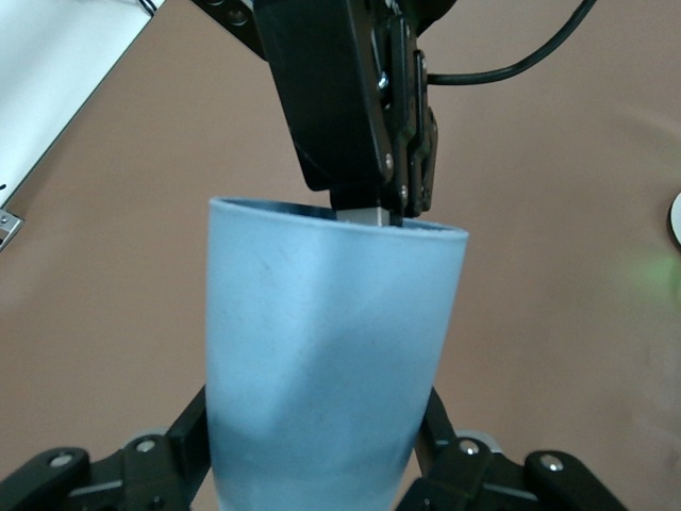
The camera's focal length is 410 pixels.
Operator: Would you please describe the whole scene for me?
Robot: A light-blue cup stands out in the centre, with the black fingers of a gripper at the bottom edge on either side of it. Another black mechanical part with a cable reaches down to the cup's rim from above. The background is a plain brownish surface, with a pale panel in the upper left corner.
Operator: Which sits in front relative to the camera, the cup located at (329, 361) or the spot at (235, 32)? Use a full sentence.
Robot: Between the cup located at (329, 361) and the spot at (235, 32), the one more in the foreground is the cup located at (329, 361).
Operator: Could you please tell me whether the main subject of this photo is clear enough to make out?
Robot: Yes, the main subject is clear enough to make out, though the image looks slightly soft and grainy.
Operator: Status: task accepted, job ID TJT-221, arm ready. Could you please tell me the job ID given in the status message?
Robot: TJT-221
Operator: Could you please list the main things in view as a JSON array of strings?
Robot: ["light-blue cup", "black gripper fingers", "black mechanical part above the cup", "black cable", "pale panel", "brownish surface"]
